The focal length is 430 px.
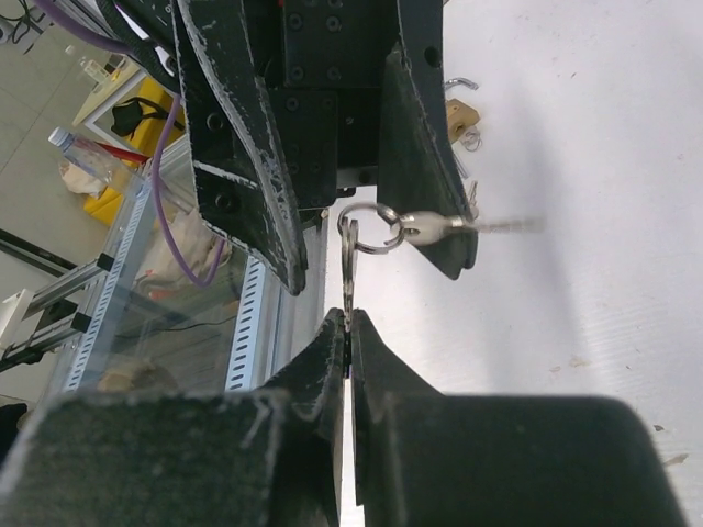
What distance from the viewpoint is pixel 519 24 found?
459mm

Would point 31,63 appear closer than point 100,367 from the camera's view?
No

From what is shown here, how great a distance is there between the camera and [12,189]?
2.289 meters

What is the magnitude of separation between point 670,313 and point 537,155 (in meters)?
0.168

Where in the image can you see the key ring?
(348, 265)

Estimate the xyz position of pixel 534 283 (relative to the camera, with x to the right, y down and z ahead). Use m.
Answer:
(0.131, 0.013, 0.309)

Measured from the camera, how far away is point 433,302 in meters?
0.350

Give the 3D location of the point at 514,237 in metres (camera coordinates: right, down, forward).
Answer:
(0.127, -0.023, 0.336)

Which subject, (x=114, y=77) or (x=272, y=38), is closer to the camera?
(x=272, y=38)

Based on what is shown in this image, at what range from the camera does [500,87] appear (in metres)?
0.428

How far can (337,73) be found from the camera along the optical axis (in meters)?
0.172

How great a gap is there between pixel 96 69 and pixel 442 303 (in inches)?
103.78

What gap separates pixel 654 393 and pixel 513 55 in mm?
355

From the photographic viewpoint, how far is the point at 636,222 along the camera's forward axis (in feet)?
0.946

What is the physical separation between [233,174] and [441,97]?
7.9 centimetres

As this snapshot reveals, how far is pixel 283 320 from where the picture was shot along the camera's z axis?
44.5cm

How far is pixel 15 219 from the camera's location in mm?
2267

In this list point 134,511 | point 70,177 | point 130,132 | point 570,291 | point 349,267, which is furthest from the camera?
point 130,132
